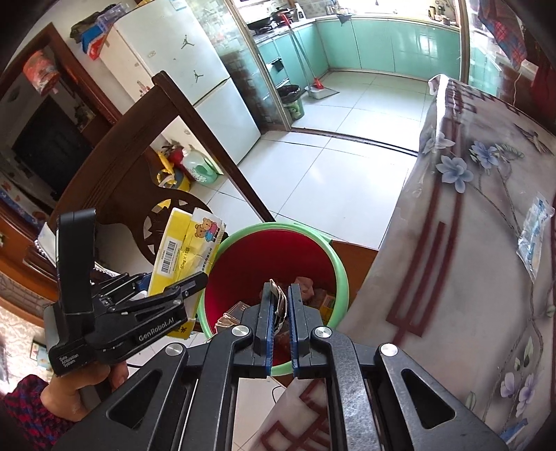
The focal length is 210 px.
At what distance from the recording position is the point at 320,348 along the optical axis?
0.073 metres

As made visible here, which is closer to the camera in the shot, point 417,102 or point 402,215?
point 402,215

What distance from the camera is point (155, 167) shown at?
1.539 m

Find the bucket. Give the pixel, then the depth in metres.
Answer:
[278,250], 0.407 metres

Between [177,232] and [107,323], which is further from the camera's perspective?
[177,232]

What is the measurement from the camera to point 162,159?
4.757ft

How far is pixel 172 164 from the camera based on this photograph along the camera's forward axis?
1.530 metres

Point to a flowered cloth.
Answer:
(487, 243)

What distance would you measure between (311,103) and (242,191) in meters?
1.752

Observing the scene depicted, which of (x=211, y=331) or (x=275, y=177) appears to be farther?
(x=275, y=177)

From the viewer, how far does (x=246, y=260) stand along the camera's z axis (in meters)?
0.411

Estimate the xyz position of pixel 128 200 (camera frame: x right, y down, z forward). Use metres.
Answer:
(-0.265, -0.060, 0.308)

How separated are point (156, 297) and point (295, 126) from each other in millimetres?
1774

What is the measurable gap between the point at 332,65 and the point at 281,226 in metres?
2.727

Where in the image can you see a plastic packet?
(533, 229)

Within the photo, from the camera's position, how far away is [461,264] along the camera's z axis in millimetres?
159

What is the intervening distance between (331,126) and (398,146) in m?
0.549

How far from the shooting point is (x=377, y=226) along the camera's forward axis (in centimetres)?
98.8

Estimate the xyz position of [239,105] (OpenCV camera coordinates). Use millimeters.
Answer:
(-294, -962, 1386)

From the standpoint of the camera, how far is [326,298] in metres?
0.427
